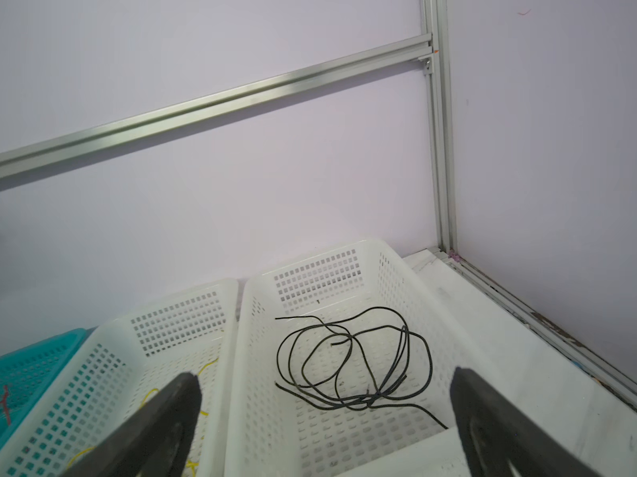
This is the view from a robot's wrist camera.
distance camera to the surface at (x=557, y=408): 12.0 inches
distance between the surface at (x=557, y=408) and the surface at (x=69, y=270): 29.8 inches
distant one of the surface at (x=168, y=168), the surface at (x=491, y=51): the surface at (x=168, y=168)
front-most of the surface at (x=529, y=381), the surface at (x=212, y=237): the surface at (x=529, y=381)
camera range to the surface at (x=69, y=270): 19.5 inches
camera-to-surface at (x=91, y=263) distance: 19.6 inches
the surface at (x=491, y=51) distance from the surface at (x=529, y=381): 16.8 inches
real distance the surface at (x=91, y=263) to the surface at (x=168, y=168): 8.8 inches
